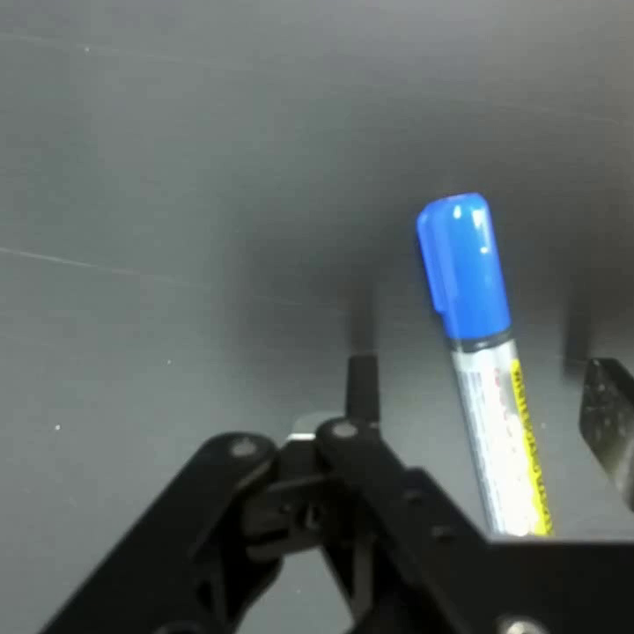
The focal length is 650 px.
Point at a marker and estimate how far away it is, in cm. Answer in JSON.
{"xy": [487, 369], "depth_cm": 17.4}
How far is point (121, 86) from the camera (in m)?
0.175
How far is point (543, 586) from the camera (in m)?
0.082
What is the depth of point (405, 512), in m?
0.092
